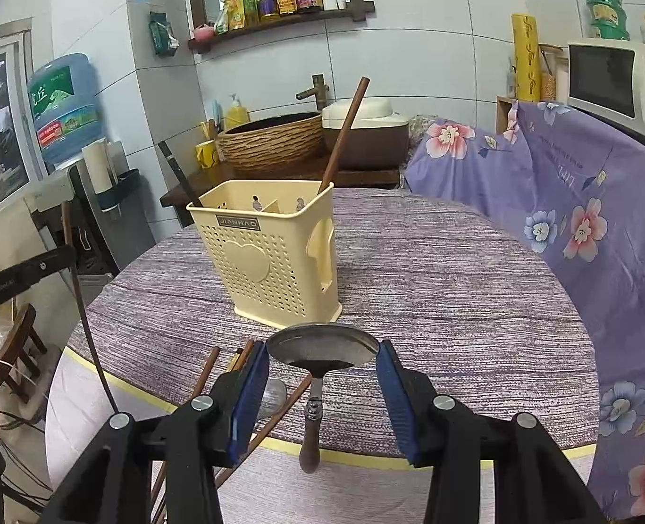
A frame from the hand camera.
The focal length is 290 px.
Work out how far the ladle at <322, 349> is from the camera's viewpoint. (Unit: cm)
That's 11.9 cm.
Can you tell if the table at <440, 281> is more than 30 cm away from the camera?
Yes.
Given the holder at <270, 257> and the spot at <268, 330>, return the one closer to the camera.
The holder at <270, 257> is the nearer one.
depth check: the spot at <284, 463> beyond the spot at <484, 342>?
No.
